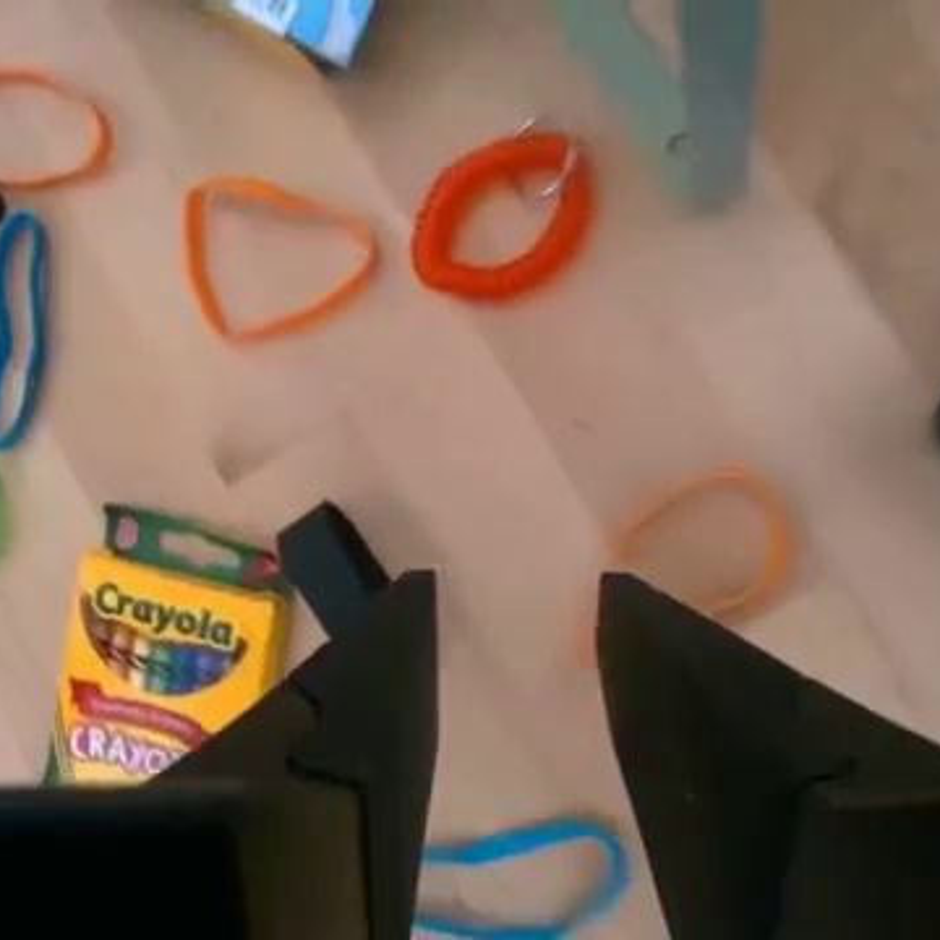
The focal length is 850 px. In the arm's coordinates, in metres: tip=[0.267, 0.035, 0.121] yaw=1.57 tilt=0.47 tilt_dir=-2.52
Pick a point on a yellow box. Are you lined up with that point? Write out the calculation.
Yellow box: pixel (176, 638)
Going straight down, the gripper lands at: (622, 539)
Error right in the picture ≈ -0.133 m
Error up in the picture ≈ -0.032 m
Picture right, in the arm's axes = (cos(yaw), sin(yaw)) = (cos(1.57), sin(1.57)) = (0.001, 1.000)
Picture up, in the arm's axes = (-sin(yaw), cos(yaw)) = (-1.000, 0.001)
Move = error right × picture right + error up × picture up = -0.133 × (0.001, 1.000) + (-0.032) × (-1.000, 0.001) = (0.032, -0.133) m
New position = tip + move = (0.267, 0.035) + (0.032, -0.133) = (0.299, -0.098) m
Length of the move = √(0.032² + (-0.133)²) = 0.137 m
Lined up (within 0.02 m)? 0.137 ≥ 0.02, so no
